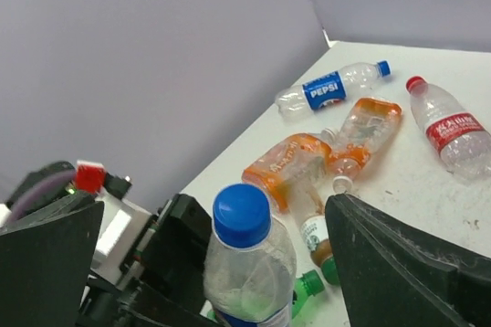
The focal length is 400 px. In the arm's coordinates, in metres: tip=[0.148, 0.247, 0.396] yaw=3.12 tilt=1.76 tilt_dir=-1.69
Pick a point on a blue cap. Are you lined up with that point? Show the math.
Blue cap: at (240, 209)
Where the gripper would land if lowered vertically: below the image
Gap right in the image ≈ -0.009 m
Gap up in the image ≈ 0.034 m
Image right, in the arm's axes = (cos(yaw), sin(yaw)) = (cos(3.12), sin(3.12)) = (-1.000, 0.022)
Image up, in the arm's axes = (-sin(yaw), cos(yaw)) = (-0.022, -1.000)
Move = gap right × image right + gap up × image up = -0.009 × (-1.000, 0.022) + 0.034 × (-0.022, -1.000) = (0.008, -0.034) m
Goal = tip + move = (0.148, 0.247) + (0.008, -0.034) = (0.156, 0.213) m
Length of the move = √(0.008² + (-0.034)²) = 0.035 m
Lined up (within 0.02 m)? 0.035 ≥ 0.02, so no
